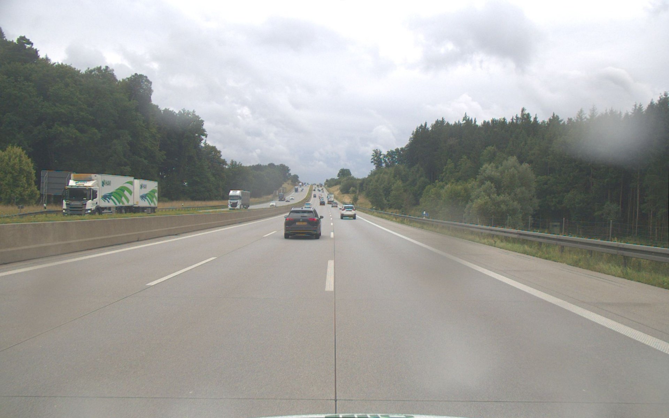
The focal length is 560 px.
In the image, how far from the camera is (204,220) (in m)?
37.3

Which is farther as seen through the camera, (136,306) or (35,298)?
(35,298)

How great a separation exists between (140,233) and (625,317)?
20.9 meters

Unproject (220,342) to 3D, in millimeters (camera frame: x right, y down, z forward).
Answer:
(-1359, 1476, 6386)

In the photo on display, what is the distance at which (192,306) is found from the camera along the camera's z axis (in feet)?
28.4

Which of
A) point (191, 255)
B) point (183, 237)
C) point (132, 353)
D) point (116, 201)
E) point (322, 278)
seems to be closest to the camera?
point (132, 353)

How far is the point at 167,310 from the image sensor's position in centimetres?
824

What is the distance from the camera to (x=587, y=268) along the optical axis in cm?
1501

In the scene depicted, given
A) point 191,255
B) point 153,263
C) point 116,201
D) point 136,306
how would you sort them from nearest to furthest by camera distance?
point 136,306
point 153,263
point 191,255
point 116,201

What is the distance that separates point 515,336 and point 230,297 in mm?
4720

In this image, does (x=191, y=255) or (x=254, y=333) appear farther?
(x=191, y=255)

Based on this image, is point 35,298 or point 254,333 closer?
point 254,333

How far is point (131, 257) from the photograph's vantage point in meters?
16.6

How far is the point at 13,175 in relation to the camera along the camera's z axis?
6514 cm

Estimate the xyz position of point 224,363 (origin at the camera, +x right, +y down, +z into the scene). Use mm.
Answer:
(-1135, 1480, 5524)

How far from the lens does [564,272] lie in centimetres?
1403

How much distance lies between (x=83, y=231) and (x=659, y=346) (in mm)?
17713

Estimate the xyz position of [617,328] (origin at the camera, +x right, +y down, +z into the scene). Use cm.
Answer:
(364, 153, 736)

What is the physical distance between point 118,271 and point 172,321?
6.38m

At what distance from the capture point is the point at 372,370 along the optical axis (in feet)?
17.9

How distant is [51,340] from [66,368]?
4.42 feet

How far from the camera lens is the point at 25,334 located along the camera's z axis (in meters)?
6.63

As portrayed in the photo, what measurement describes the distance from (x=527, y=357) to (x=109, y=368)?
4.17 m
